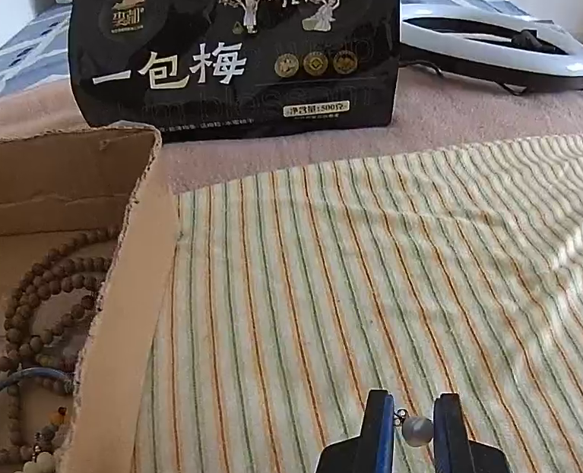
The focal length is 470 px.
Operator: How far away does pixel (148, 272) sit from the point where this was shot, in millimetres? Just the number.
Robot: 192
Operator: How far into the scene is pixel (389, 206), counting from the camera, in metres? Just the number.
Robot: 0.258
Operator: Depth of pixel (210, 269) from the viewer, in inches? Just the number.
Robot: 9.2
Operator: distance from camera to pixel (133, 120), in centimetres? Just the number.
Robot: 32.1
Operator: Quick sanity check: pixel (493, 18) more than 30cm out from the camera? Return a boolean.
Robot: true
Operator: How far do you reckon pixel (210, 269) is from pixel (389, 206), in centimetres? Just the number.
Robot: 10.4
